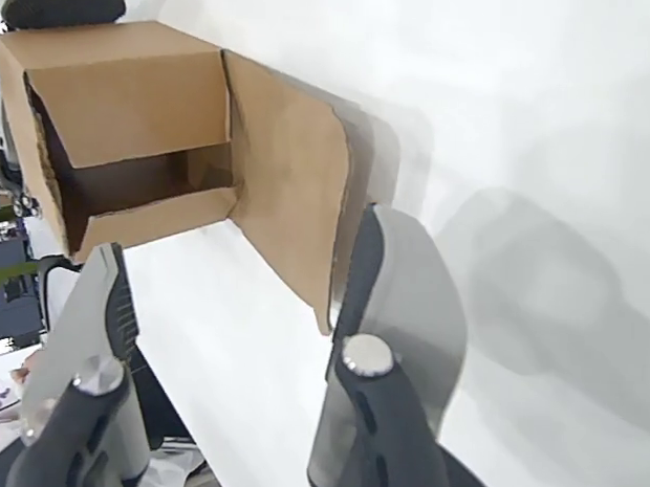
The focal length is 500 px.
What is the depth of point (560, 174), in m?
0.098
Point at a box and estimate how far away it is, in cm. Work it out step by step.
Position in the image: (142, 130)
Endpoints: (144, 242), (202, 41)
Size in the image = √((202 - 144)² + (242 - 41)²) = 209 px
Physical size ≈ 8.6 cm
Distance from the camera = focal length × physical size / size in the image = 500 × 8.6 / 209 = 20.6 cm
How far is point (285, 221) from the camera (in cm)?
18.7
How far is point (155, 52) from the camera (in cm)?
19.3
